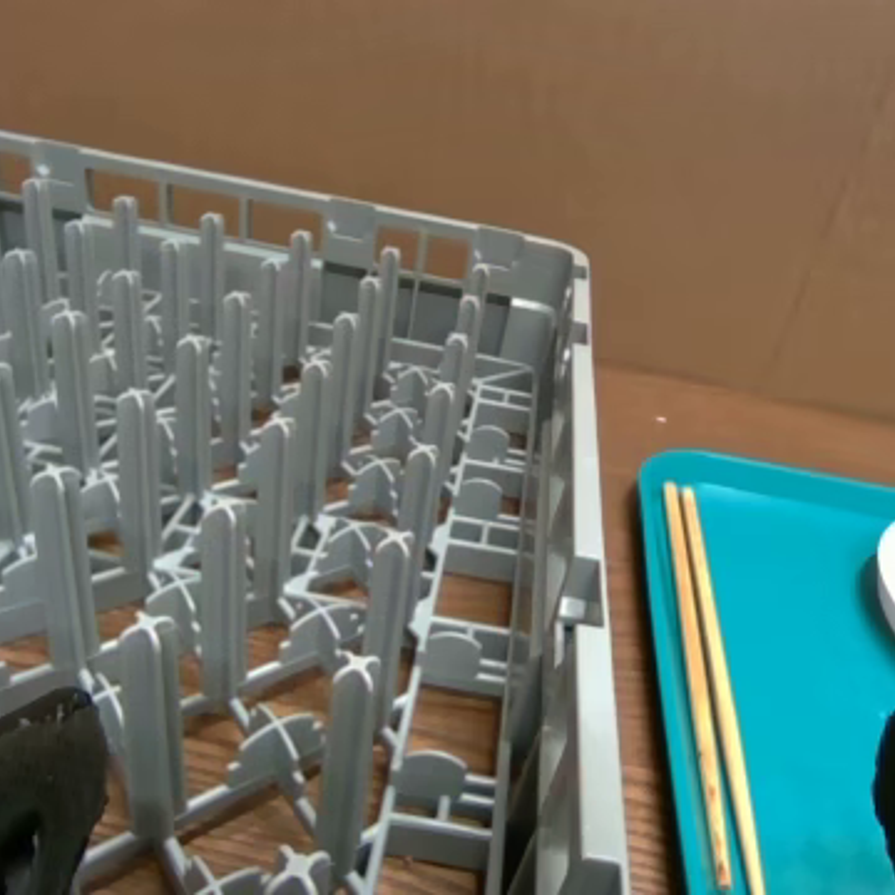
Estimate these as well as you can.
Query: If a pan meant to centre the dish rack seen at (130, 451) went the wrong way, which edge of the view would the dish rack seen at (130, 451) drift toward, left or right?
Result: left
Query: Suppose the dish rack seen at (130, 451) gets flicked horizontally so it crosses the whole picture before leaving. Does it go left or right?
Result: right
